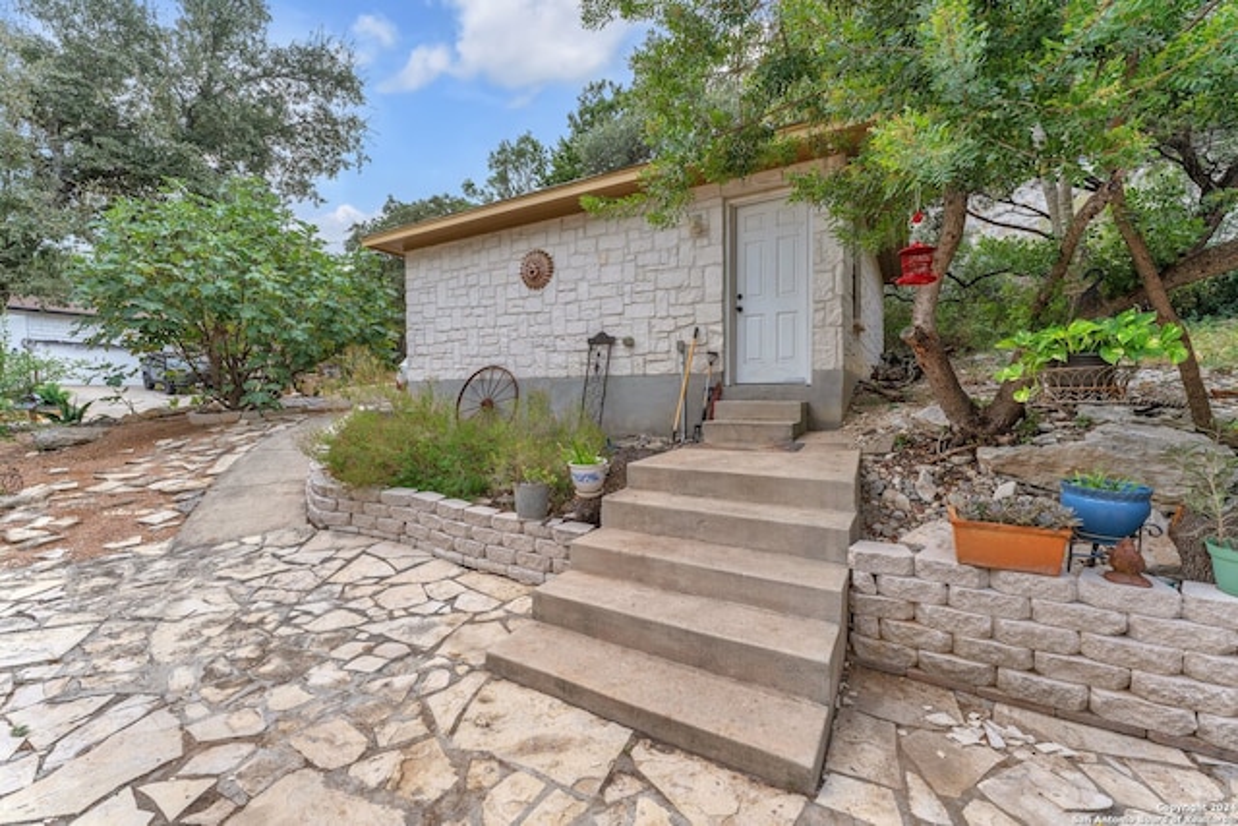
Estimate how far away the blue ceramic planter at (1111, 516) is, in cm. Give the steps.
Edge pixels: (1060, 503), (1152, 508)
Physical span: about 36.8 cm
Span in pixels = sqrt((1152 - 1060)^2 + (508 - 503)^2) = 92 px
Focal length: about 490 px
Depth = focal length * physical span / span in pixels = 490 * 36.8 / 92 = 196.0 cm
